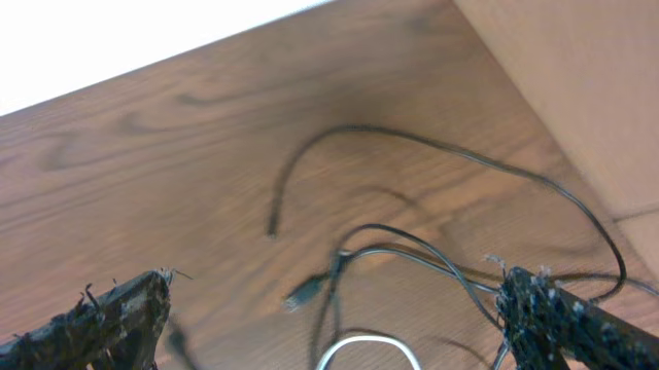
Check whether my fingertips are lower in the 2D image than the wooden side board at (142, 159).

Yes.

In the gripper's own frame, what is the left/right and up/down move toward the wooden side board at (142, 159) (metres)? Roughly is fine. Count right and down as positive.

-0.22, 0.07

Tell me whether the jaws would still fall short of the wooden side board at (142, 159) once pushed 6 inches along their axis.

Yes.

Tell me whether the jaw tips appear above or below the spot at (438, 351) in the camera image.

Above.

